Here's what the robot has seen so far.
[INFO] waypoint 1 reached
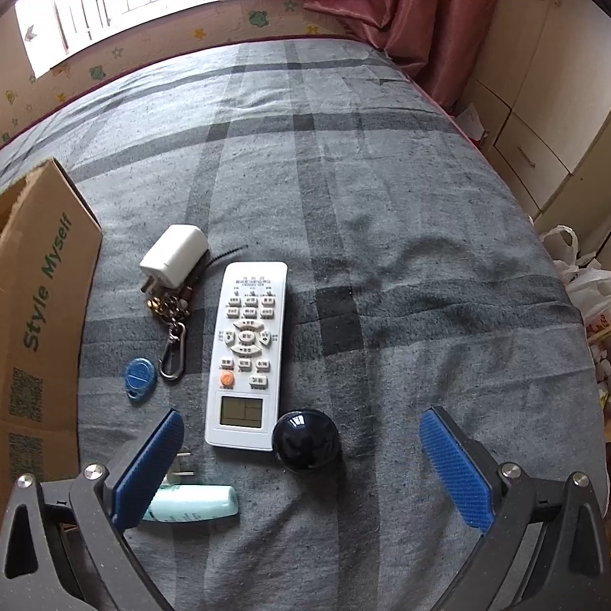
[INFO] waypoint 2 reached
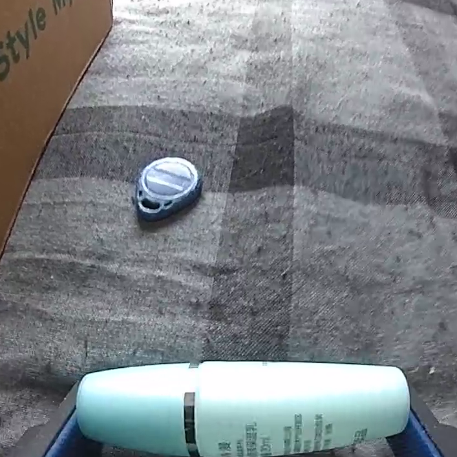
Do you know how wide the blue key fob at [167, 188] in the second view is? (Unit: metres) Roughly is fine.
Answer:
0.03 meters.
